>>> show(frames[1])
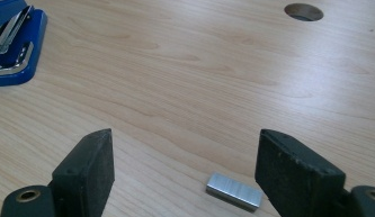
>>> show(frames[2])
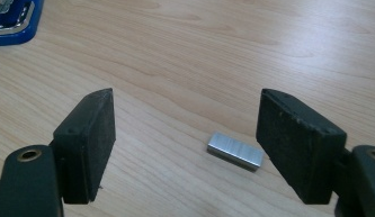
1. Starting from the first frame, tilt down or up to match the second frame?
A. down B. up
A
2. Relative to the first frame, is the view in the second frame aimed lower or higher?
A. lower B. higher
A
